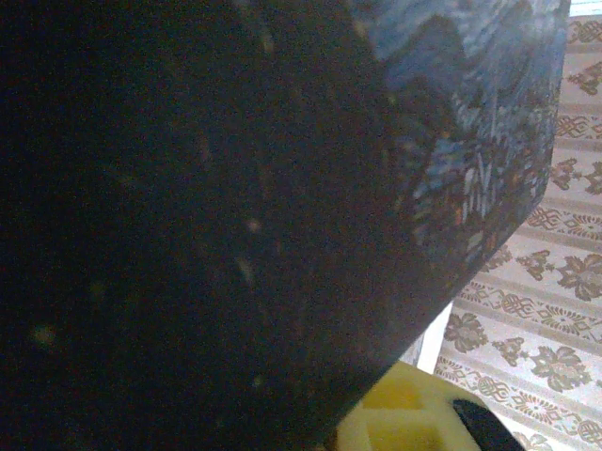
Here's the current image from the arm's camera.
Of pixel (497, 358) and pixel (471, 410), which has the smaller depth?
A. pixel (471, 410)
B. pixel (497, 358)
A
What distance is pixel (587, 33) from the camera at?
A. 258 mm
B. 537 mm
B
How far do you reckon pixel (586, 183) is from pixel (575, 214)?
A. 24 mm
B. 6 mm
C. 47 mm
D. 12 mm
C
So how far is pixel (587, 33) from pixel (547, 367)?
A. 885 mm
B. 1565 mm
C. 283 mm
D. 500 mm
D
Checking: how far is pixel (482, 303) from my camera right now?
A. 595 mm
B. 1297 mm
A
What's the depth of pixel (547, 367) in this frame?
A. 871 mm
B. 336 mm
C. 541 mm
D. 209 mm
C
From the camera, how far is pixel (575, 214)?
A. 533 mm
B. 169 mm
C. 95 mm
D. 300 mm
A
